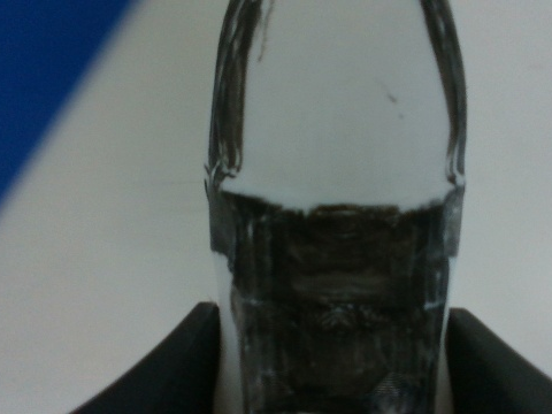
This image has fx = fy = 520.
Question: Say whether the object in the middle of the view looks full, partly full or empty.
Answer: It looks partly full, with something dark in its lower part.

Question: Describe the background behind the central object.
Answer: It is a plain, pale, blurry surface with a blue area in the top left corner.

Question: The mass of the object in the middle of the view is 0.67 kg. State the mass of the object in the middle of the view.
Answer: Its mass is 0.67 kg.

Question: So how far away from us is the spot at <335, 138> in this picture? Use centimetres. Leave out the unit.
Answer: 8.2

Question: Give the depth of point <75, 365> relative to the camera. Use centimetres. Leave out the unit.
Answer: 19.5

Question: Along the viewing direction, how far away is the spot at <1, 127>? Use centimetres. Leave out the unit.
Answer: 17.0

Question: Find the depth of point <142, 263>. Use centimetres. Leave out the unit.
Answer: 18.1

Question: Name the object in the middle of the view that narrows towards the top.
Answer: A bottle

